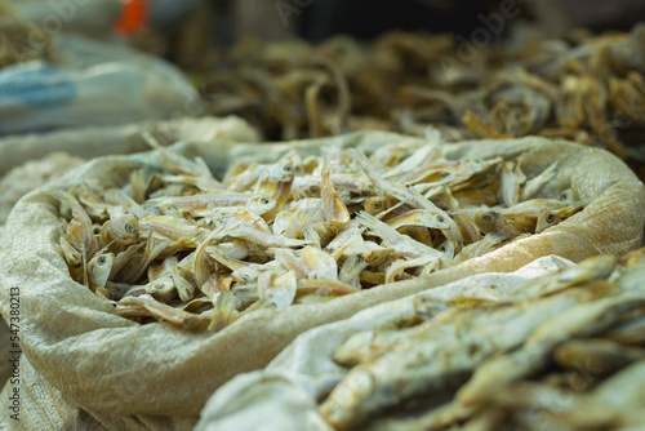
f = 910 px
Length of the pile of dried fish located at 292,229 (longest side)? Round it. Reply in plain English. In real life, the pile of dried fish located at 292,229 is about 17 in long.
